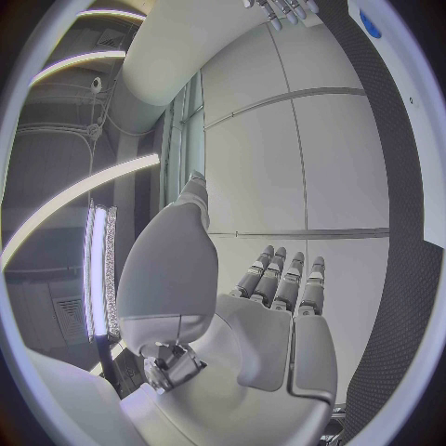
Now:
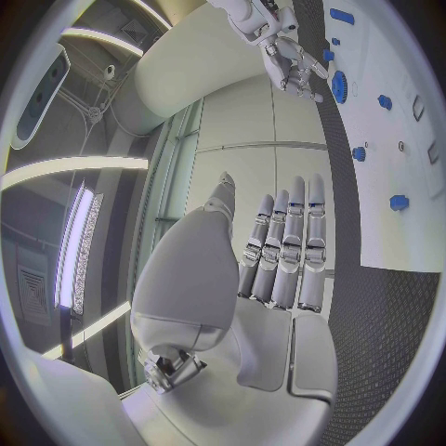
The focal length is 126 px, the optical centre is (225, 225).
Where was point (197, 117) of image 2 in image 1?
[198, 93]
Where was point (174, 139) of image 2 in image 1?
[179, 124]
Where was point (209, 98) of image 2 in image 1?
[206, 68]
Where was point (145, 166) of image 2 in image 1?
[156, 161]
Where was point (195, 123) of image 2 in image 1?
[197, 99]
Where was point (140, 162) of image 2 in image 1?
[151, 158]
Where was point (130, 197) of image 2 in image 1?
[148, 195]
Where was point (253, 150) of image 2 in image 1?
[267, 108]
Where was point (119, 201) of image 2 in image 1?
[138, 203]
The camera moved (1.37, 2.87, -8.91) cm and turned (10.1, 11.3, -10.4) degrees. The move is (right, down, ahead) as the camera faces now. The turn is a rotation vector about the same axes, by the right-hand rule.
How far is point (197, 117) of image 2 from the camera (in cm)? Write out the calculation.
In image 1: (198, 93)
Lens distortion: too large to triangulate
Depth ≈ 199.6 cm
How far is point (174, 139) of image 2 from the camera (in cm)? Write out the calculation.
In image 1: (179, 124)
Lens distortion: too large to triangulate
Depth ≈ 215.0 cm
